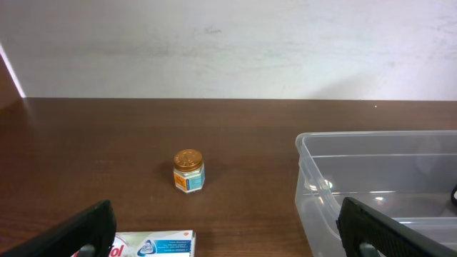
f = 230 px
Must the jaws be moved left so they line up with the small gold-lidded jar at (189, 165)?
Yes.

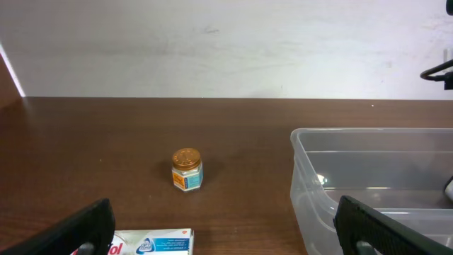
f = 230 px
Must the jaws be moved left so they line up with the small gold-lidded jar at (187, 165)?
Yes.

